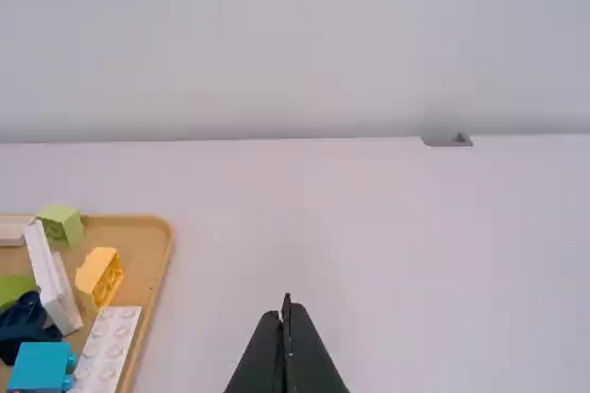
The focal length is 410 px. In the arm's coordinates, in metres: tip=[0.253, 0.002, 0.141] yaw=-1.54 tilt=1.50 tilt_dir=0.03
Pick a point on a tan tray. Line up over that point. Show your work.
Tan tray: pixel (159, 272)
Going straight down, the gripper lands: below the image
Offset right in the image ≈ -0.102 m
Offset up in the image ≈ 0.196 m
Image right, in the arm's axes = (cos(yaw), sin(yaw)) = (cos(-1.54), sin(-1.54)) = (0.031, -1.000)
Image up, in the arm's axes = (-sin(yaw), cos(yaw)) = (1.000, 0.031)
Move = offset right × image right + offset up × image up = -0.102 × (0.031, -1.000) + 0.196 × (1.000, 0.031) = (0.193, 0.108) m
Target = tip + move = (0.253, 0.002) + (0.193, 0.108) = (0.446, 0.110) m
Distance to move = √(0.193² + 0.108²) = 0.221 m
Lined up already (within 0.02 m)? 0.221 ≥ 0.02, so no
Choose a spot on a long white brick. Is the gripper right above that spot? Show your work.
Long white brick: pixel (103, 367)
Going straight down, the gripper lands: below the image
Offset right in the image ≈ -0.118 m
Offset up in the image ≈ 0.108 m
Image right, in the arm's axes = (cos(yaw), sin(yaw)) = (cos(-1.54), sin(-1.54)) = (0.031, -1.000)
Image up, in the arm's axes = (-sin(yaw), cos(yaw)) = (1.000, 0.031)
Move = offset right × image right + offset up × image up = -0.118 × (0.031, -1.000) + 0.108 × (1.000, 0.031) = (0.104, 0.121) m
Target = tip + move = (0.253, 0.002) + (0.104, 0.121) = (0.357, 0.123) m
Distance to move = √(0.104² + 0.121²) = 0.160 m
Lined up (within 0.02 m)? 0.160 ≥ 0.02, so no
